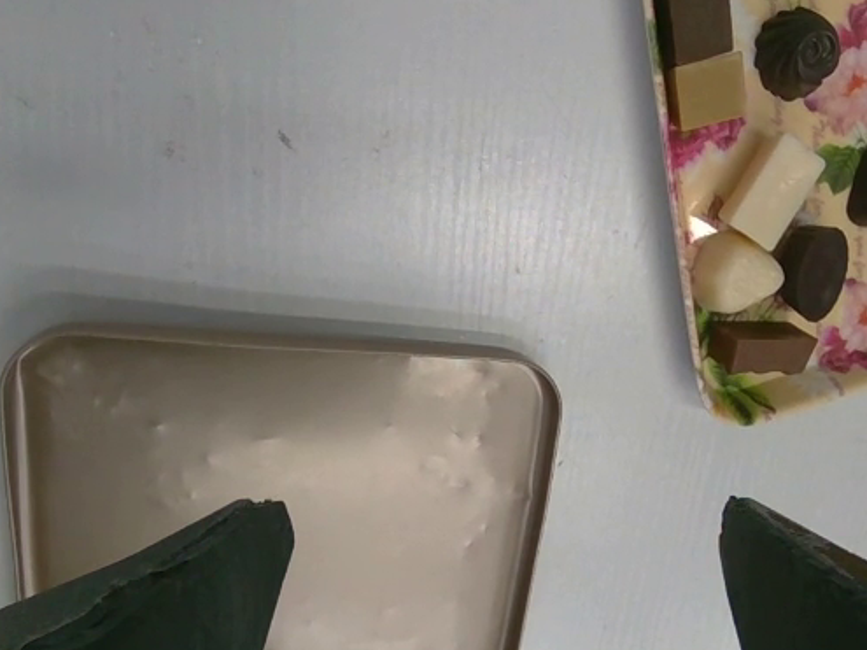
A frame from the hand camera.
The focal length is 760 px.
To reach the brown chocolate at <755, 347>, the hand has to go right.
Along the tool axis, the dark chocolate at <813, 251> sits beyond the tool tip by six inches.
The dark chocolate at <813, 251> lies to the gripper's right.
